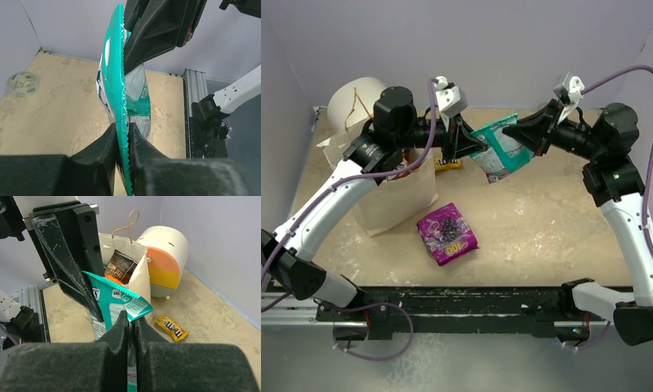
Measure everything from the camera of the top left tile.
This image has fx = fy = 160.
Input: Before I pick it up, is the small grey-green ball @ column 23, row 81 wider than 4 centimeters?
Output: yes
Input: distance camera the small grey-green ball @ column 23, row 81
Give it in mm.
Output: about 622 millimeters
